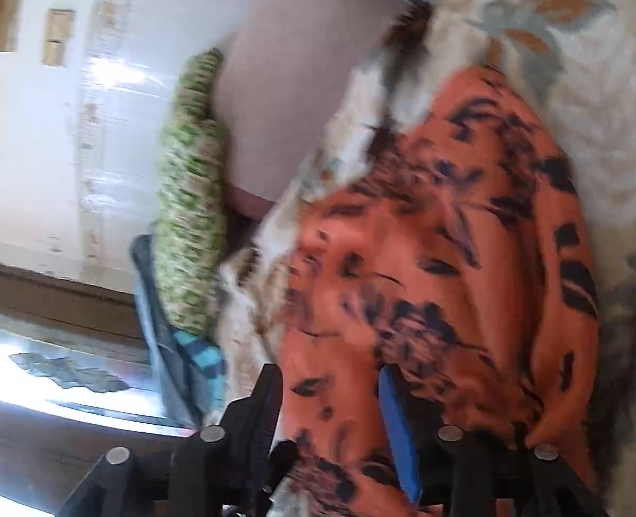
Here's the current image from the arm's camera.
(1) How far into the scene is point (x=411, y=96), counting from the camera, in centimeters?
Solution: 29.1 cm.
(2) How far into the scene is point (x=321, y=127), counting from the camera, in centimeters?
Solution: 49.4 cm.
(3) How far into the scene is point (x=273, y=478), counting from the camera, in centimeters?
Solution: 16.6 cm.
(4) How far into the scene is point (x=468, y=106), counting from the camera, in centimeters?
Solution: 17.3 cm.
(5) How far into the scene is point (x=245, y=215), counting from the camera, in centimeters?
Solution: 67.2 cm.
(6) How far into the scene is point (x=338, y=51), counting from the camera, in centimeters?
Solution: 39.9 cm.
